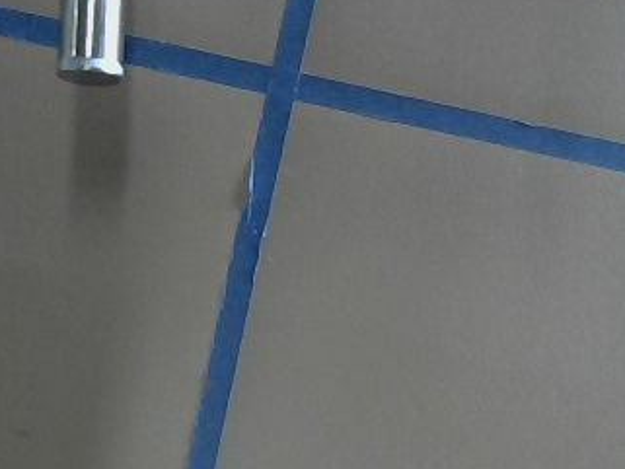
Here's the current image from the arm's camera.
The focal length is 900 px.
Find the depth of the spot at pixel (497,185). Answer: 32.1 centimetres.
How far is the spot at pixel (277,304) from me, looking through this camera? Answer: 31.9 centimetres.
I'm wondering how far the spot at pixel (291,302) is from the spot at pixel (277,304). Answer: 0.5 centimetres.
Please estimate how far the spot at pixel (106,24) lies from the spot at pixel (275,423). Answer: 14.8 centimetres.
